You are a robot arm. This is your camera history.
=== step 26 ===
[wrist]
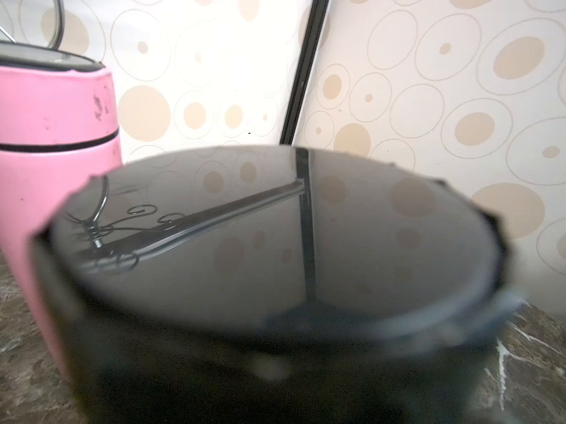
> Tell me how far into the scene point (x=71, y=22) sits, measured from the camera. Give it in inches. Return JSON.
{"result_in": 12.9}
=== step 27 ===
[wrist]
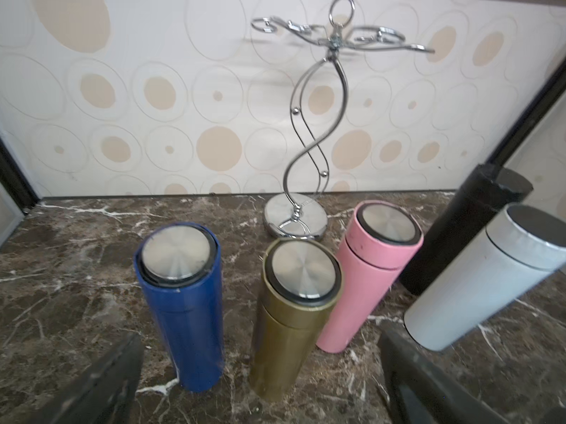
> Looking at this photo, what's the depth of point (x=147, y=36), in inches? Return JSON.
{"result_in": 15.1}
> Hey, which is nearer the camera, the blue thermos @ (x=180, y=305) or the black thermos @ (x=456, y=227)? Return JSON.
{"result": "blue thermos"}
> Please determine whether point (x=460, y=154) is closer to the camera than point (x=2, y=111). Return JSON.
{"result": false}
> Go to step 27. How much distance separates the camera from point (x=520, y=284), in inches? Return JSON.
{"result_in": 10.8}
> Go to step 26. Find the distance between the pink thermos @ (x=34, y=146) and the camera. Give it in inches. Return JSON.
{"result_in": 3.4}
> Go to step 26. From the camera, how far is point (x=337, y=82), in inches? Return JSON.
{"result_in": 25.6}
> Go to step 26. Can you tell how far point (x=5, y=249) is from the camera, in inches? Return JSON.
{"result_in": 4.3}
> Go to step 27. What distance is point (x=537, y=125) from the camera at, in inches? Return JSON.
{"result_in": 25.6}
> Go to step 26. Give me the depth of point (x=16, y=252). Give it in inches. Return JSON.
{"result_in": 4.2}
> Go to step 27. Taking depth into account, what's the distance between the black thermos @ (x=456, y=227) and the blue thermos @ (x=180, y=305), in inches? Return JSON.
{"result_in": 15.2}
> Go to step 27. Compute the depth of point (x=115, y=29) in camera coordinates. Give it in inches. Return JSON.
{"result_in": 14.4}
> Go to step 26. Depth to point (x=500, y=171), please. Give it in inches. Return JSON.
{"result_in": 19.1}
